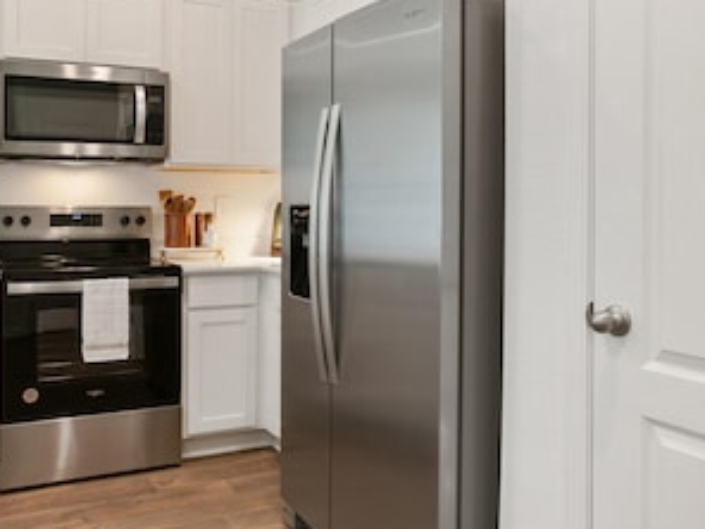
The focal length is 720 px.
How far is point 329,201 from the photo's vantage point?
226 centimetres

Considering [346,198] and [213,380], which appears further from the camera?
[213,380]

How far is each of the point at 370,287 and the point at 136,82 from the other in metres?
1.70

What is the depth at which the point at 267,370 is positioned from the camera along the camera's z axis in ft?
11.1

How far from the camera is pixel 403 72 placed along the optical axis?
1.98 metres

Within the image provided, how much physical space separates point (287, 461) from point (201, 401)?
76cm

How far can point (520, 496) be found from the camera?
1910mm

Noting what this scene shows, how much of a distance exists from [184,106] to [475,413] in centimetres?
218

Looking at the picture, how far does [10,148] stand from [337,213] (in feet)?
5.29

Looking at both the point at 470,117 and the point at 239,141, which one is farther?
the point at 239,141

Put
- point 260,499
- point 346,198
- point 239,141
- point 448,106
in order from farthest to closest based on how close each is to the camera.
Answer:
point 239,141 → point 260,499 → point 346,198 → point 448,106

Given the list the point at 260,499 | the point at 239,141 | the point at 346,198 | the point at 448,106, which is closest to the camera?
the point at 448,106

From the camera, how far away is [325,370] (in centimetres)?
235

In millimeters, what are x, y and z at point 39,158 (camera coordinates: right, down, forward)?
(-1381, -466, 3026)

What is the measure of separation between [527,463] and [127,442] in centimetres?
190

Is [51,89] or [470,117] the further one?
[51,89]

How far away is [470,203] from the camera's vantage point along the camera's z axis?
76.6 inches

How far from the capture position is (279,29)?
12.0 ft

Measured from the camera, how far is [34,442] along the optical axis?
9.53ft

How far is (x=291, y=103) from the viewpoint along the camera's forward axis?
8.35 ft

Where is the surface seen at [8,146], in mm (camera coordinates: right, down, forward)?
(-1483, -507, 2942)

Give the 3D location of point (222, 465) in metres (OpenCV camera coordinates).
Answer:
(-0.61, 0.92, 3.32)

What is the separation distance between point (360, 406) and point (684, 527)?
0.95 meters
